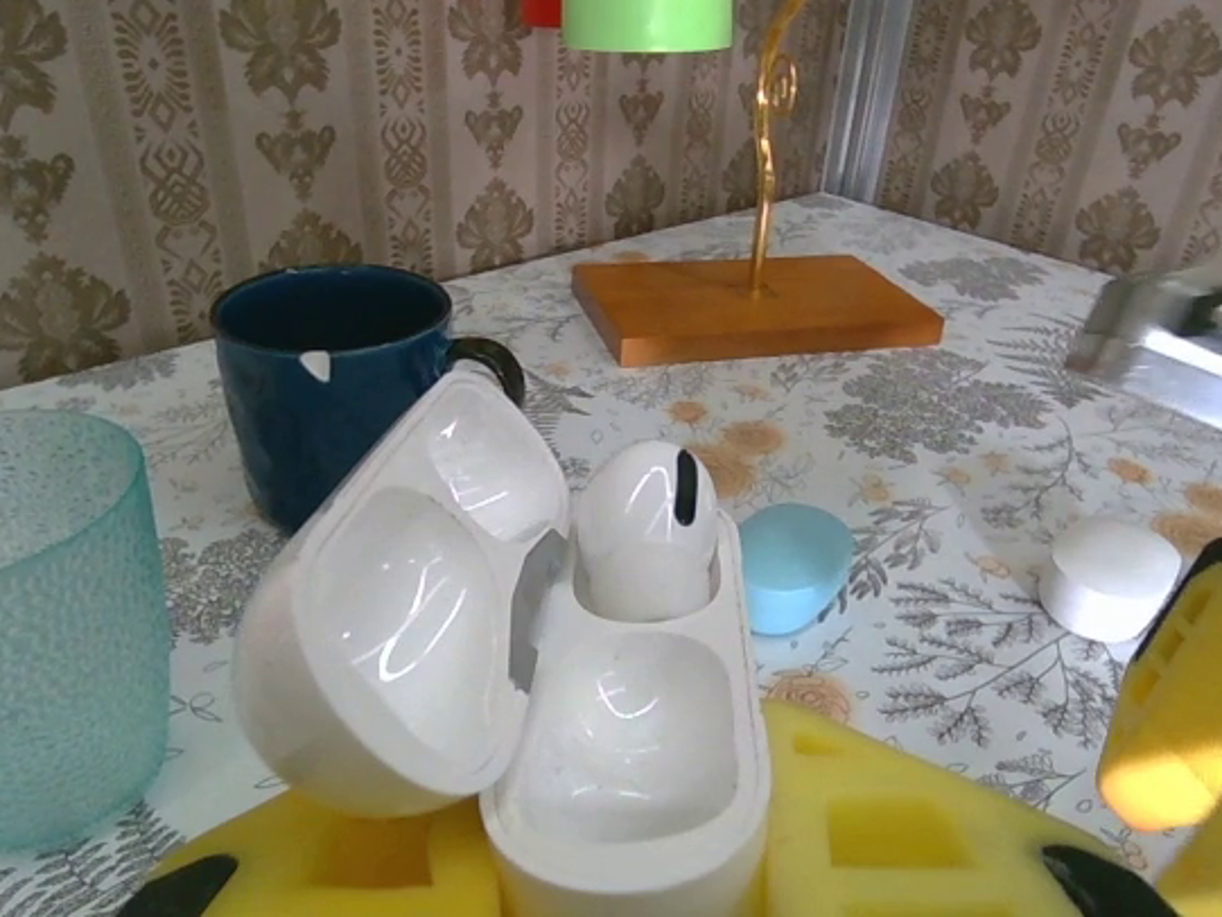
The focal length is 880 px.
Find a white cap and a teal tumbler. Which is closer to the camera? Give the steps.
White cap: at (1112, 577), depth ≈ 31.9 cm
Teal tumbler: at (5, 622), depth ≈ 18.3 cm
Compare the depths: 18.3 < 31.9
Closer to the camera: teal tumbler
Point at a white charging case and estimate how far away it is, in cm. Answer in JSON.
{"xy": [626, 791], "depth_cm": 6.3}
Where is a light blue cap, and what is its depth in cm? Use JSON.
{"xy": [796, 565], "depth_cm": 31.4}
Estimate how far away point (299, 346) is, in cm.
36.7
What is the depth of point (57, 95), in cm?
41.9
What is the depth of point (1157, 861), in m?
0.246
